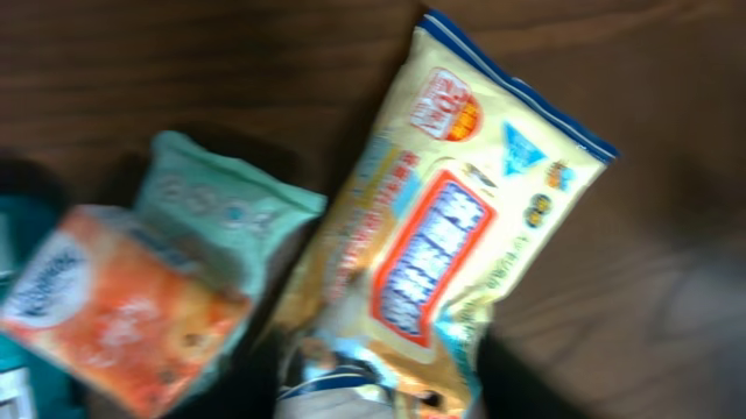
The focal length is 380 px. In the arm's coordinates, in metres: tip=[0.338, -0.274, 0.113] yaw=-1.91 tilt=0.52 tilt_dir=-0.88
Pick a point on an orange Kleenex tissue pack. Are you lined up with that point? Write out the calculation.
Orange Kleenex tissue pack: at (107, 307)
Spot straight below the gripper: (320, 278)
Offset right in the picture ≈ -0.082 m
Offset up in the picture ≈ -0.006 m
Picture right, in the arm's axes = (cos(yaw), sin(yaw)) = (cos(-1.91), sin(-1.91)) = (-0.333, -0.943)
Picture up, in the arm's axes = (-sin(yaw), cos(yaw)) = (0.943, -0.333)
Move = offset right × picture right + offset up × picture up = -0.082 × (-0.333, -0.943) + (-0.006) × (0.943, -0.333) = (0.022, 0.079) m
Target = tip + move = (0.338, -0.274) + (0.022, 0.079) = (0.360, -0.195) m
Distance to move = √(0.022² + 0.079²) = 0.082 m
Lined up (within 0.02 m)? 0.082 ≥ 0.02, so no
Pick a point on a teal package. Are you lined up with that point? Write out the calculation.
Teal package: at (224, 211)
Spot straight below the gripper: (320, 278)
Offset right in the picture ≈ -0.043 m
Offset up in the picture ≈ 0.032 m
Picture right, in the arm's axes = (cos(yaw), sin(yaw)) = (cos(-1.91), sin(-1.91)) = (-0.333, -0.943)
Picture up, in the arm's axes = (-sin(yaw), cos(yaw)) = (0.943, -0.333)
Move = offset right × picture right + offset up × picture up = -0.043 × (-0.333, -0.943) + 0.032 × (0.943, -0.333) = (0.044, 0.030) m
Target = tip + move = (0.338, -0.274) + (0.044, 0.030) = (0.382, -0.244) m
Distance to move = √(0.044² + 0.030²) = 0.053 m
Lined up (within 0.02 m)? 0.053 ≥ 0.02, so no
